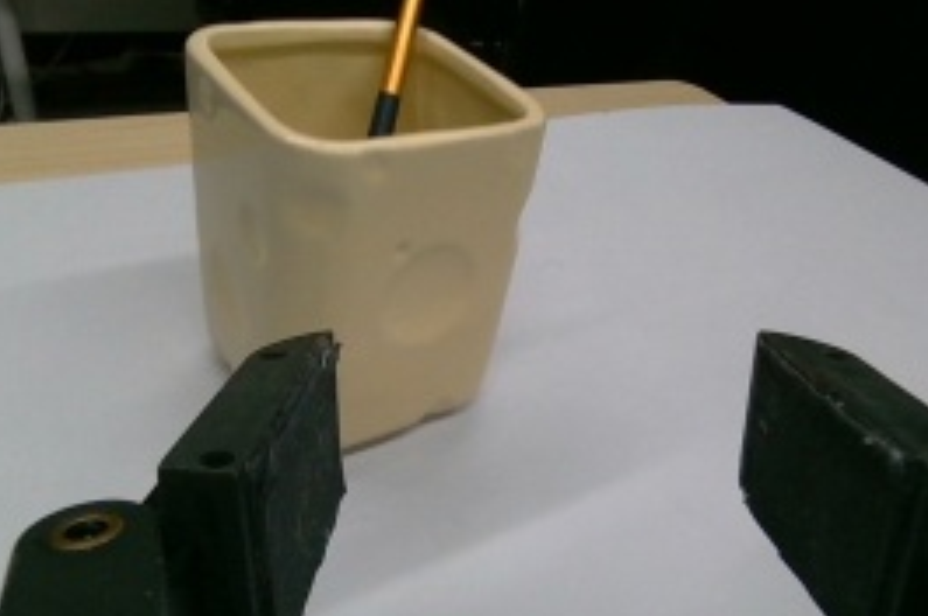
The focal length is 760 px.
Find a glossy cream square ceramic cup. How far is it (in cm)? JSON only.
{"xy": [355, 222], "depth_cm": 18.4}
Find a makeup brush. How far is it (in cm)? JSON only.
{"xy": [383, 99], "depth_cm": 23.6}
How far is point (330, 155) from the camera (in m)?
0.172
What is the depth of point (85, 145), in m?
0.406
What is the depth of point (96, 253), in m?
0.306
